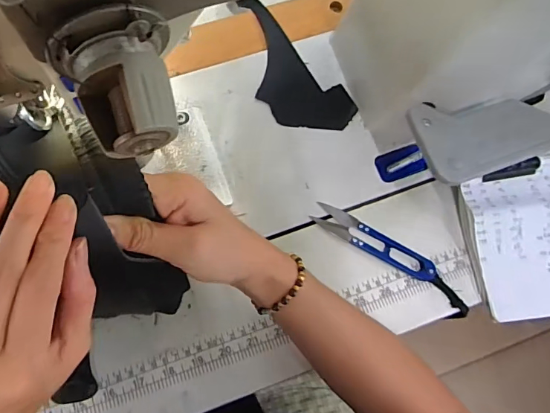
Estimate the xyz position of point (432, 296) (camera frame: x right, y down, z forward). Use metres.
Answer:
(0.141, 0.081, 0.425)

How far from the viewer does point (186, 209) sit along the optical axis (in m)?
0.241

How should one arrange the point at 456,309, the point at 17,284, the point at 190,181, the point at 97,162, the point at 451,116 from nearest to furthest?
the point at 17,284, the point at 97,162, the point at 190,181, the point at 451,116, the point at 456,309

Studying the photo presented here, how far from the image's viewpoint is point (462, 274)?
0.435 metres

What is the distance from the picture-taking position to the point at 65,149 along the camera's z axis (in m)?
0.208

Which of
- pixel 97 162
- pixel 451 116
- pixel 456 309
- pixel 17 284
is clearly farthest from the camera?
pixel 456 309

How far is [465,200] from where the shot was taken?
0.443 m

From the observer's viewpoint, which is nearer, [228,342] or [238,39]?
[228,342]

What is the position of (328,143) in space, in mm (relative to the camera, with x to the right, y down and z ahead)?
(51, -63, 443)

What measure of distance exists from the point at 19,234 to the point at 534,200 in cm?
45.0

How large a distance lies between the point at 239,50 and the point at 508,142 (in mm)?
259

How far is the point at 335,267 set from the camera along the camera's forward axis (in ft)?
1.376

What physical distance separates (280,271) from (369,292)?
0.151m

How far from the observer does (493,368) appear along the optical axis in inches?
55.61

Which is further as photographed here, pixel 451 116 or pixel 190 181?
pixel 451 116

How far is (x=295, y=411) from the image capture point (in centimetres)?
56.3

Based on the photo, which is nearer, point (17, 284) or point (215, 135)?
point (17, 284)

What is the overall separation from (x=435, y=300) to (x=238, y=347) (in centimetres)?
18.5

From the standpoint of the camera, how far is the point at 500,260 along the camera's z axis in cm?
43.4

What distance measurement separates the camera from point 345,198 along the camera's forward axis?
43.8cm

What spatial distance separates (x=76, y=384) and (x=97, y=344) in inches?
1.51

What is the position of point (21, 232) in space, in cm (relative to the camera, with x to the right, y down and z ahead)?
(-10.9, 1.1, 17.8)

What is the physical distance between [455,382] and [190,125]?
4.583 ft
